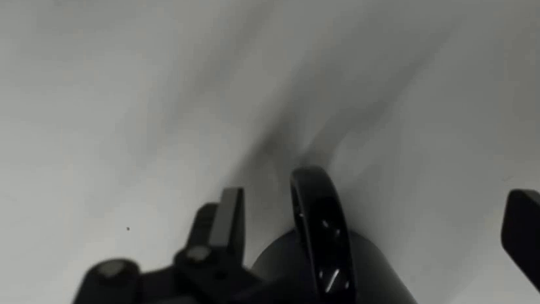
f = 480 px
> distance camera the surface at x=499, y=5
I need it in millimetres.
~233 millimetres
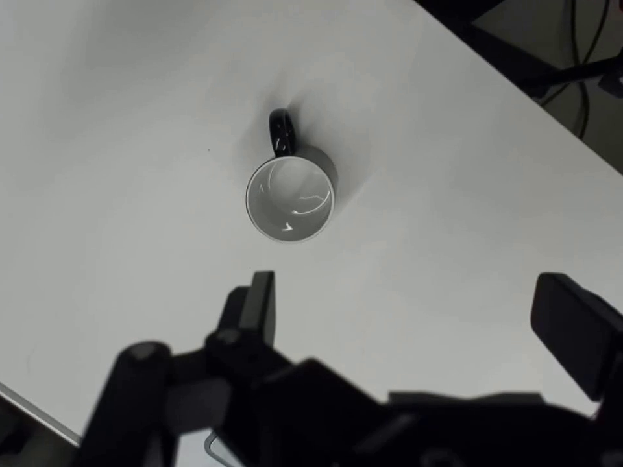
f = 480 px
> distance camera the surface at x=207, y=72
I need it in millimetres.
~507 millimetres
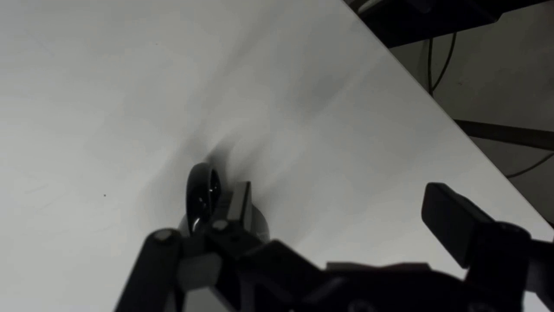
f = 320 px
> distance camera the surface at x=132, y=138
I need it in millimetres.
~258 millimetres
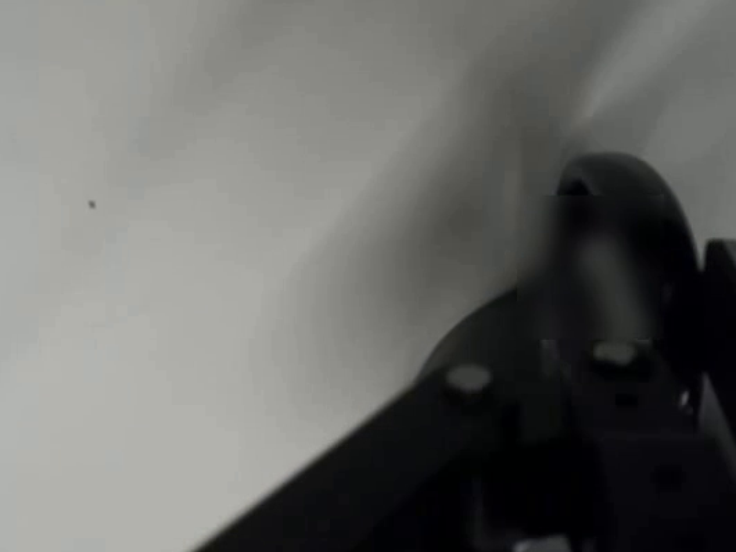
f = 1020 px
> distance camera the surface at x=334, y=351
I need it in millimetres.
~257 millimetres
